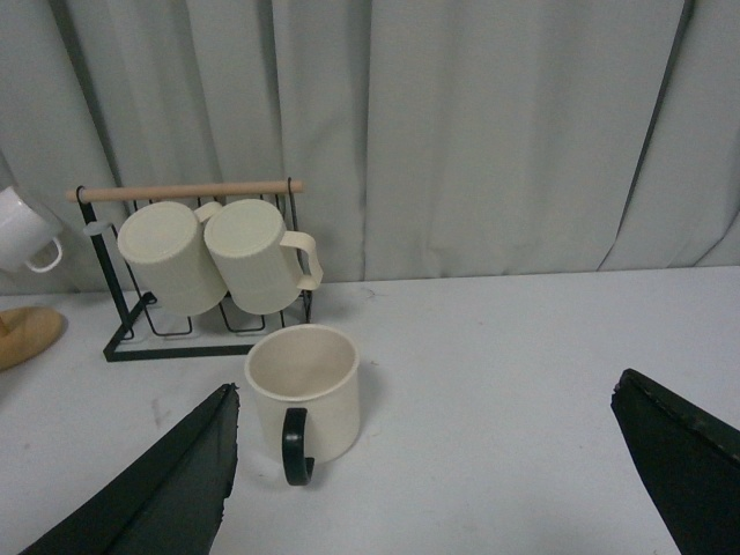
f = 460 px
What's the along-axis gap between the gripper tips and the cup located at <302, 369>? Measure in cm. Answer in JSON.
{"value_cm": 26.6}
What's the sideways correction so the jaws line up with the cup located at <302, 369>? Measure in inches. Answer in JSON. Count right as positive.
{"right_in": -2.9}
